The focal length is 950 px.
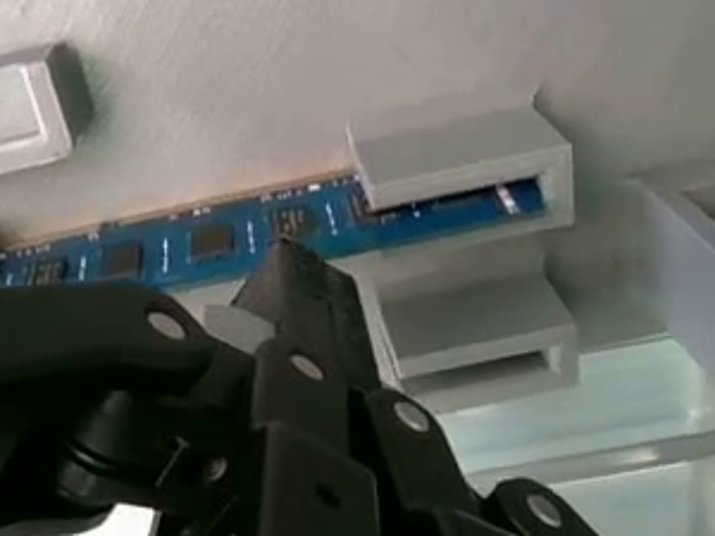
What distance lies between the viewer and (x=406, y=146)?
0.181m

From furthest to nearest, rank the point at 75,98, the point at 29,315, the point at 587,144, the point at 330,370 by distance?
the point at 587,144
the point at 75,98
the point at 330,370
the point at 29,315

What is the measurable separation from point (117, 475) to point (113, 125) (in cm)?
8.9

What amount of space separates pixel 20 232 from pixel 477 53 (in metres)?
0.095

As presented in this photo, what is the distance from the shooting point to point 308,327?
0.139 meters

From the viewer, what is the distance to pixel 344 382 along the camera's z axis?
127 millimetres

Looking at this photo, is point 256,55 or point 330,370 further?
point 256,55

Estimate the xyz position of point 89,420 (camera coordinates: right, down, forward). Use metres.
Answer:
(-0.031, 0.018, 0.107)

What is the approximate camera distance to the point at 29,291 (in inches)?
4.27

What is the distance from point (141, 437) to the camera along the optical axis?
109 millimetres

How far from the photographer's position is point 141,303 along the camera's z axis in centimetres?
12.0

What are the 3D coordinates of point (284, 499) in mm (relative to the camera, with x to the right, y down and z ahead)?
(-7, 23, 91)

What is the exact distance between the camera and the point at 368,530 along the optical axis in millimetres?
94

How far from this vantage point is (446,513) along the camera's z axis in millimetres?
105

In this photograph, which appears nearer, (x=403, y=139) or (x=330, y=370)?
(x=330, y=370)

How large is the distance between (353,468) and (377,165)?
8.2 cm

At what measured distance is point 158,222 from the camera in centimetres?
18.4

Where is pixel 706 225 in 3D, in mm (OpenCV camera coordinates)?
(61, -7, 179)

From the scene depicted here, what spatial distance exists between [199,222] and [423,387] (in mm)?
55

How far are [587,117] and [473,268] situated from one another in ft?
0.118

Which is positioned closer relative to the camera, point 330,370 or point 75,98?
point 330,370

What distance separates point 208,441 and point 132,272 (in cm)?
6.3

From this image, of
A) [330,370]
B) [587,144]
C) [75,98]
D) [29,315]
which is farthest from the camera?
[587,144]
